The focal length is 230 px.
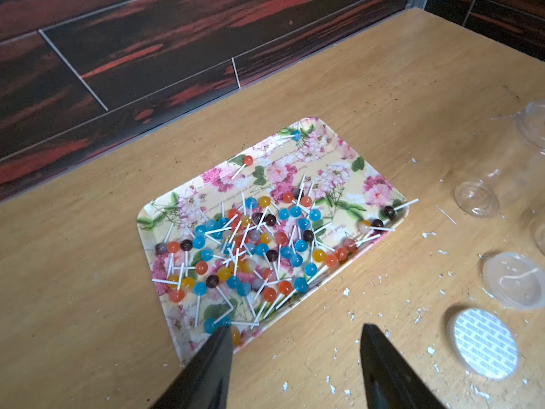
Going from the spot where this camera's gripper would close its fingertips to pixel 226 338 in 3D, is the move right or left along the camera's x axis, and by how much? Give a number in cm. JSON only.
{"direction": "left", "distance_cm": 2.6}

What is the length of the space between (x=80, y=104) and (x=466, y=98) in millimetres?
598

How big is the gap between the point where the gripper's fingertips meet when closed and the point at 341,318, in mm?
160

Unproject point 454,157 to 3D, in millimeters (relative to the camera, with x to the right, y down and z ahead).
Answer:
(259, -62, 304)

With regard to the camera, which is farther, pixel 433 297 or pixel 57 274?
pixel 57 274

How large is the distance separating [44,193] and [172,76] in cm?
25.0

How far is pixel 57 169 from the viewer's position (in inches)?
15.66

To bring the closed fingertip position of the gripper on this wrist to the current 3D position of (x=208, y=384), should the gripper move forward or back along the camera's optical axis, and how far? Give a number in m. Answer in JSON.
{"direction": "back", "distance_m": 0.022}

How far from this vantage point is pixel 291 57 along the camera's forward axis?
1.562 feet

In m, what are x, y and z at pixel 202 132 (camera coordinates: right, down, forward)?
(-0.113, -0.112, 0.393)

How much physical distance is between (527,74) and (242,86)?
51.5cm

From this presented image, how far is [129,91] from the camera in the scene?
1.231ft

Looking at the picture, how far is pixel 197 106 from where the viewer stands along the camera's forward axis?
0.447 meters

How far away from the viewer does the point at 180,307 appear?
254 mm

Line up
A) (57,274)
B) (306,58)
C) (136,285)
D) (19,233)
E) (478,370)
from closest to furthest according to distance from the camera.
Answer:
(478,370) < (136,285) < (57,274) < (19,233) < (306,58)

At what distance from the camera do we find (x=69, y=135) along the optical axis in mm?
376

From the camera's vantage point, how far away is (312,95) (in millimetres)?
404

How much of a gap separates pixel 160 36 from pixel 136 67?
0.054 meters

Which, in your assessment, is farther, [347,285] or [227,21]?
[227,21]

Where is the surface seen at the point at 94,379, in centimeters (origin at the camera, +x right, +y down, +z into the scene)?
(-17.2, 15.9, 23.7)

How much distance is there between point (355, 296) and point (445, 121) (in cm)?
29.9

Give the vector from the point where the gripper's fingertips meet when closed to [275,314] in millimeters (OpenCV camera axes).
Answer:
(-4, 55, 143)

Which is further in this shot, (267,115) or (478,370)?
(267,115)

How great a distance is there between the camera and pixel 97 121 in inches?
14.99

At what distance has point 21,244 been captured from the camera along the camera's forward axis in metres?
0.329

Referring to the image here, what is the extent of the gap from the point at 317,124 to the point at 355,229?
0.170 metres

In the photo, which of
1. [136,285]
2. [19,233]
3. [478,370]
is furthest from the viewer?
[19,233]
